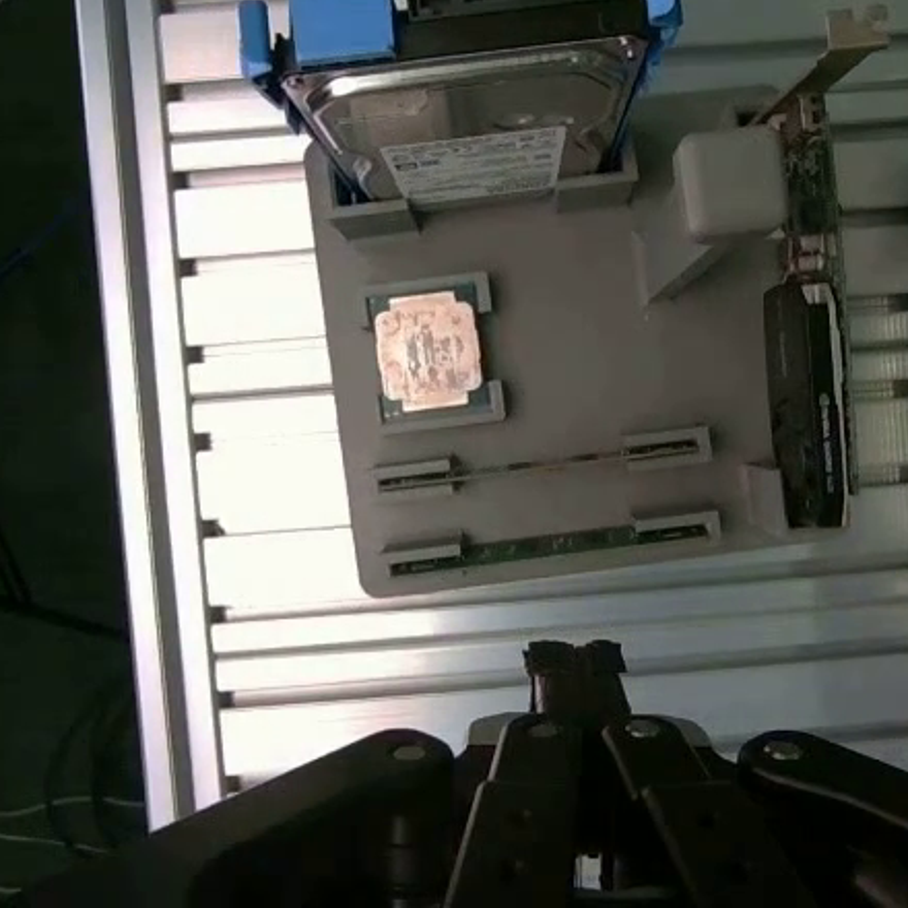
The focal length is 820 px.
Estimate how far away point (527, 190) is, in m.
0.336
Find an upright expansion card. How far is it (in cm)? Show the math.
Pixel: (812, 393)
Edges: (788, 518), (822, 55)
Apparent size = √((822 − 788)² + (518 − 55)²) = 464 px
Actual size ≈ 17.1 cm
Distance = focal length × actual size / apparent size = 820 × 17.1 / 464 = 30.2 cm
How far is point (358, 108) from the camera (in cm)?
22.9
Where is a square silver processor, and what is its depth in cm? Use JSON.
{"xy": [432, 349], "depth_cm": 34.7}
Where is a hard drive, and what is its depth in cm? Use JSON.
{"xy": [473, 114], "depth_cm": 24.5}
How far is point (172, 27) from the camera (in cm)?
36.5
